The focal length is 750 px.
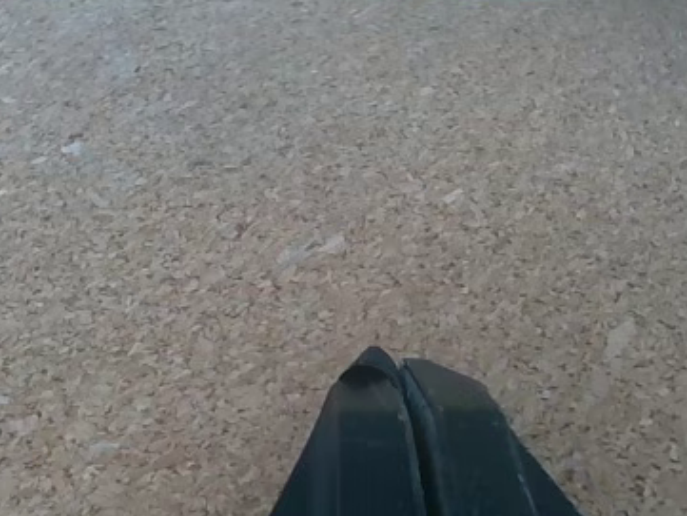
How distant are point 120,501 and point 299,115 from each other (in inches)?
3.57

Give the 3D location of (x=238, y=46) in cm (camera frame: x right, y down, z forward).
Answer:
(-2.4, -4.9, 18.0)

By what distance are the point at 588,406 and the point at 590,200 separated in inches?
1.83

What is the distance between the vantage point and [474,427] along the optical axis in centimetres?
7.9

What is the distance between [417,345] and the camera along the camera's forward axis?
11.4 centimetres

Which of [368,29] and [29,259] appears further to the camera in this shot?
[368,29]

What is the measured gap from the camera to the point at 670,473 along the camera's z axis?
9.7 centimetres

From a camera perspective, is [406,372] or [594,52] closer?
[406,372]

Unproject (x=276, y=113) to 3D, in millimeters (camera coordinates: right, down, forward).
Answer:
(-14, -30, 160)

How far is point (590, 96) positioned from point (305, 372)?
0.09m

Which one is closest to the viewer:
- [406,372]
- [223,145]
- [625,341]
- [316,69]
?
[406,372]

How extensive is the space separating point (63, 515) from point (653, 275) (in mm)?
98

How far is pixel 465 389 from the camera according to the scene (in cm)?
8.9

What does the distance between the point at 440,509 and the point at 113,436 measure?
55 mm

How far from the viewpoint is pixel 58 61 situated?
0.18m

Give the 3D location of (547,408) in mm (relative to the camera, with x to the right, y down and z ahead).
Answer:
(29, 22, 105)

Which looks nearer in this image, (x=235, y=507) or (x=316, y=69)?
(x=235, y=507)

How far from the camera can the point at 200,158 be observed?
149 mm

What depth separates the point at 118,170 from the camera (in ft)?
0.48

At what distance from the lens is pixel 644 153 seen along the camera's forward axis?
148 mm

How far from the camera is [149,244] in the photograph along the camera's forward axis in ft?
0.43

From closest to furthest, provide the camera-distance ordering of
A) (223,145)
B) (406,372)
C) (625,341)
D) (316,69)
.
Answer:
(406,372) → (625,341) → (223,145) → (316,69)

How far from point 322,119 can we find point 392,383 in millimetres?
81
